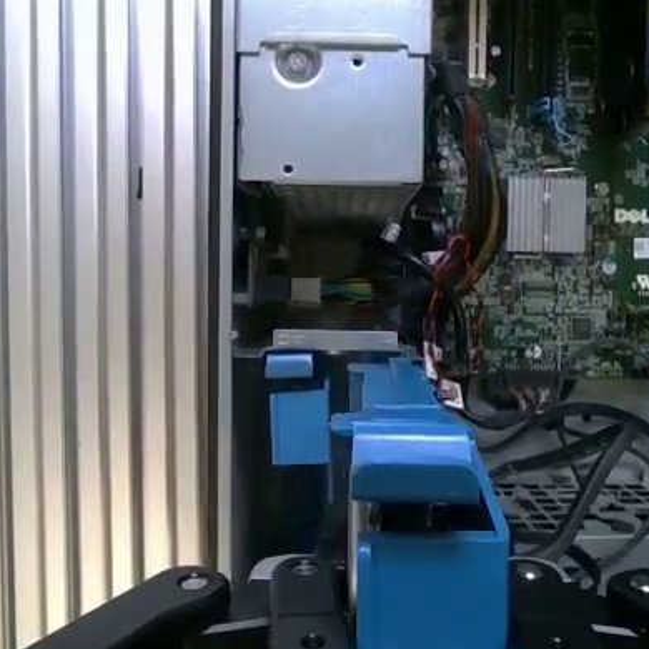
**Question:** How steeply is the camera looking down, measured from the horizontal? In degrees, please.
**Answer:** 88

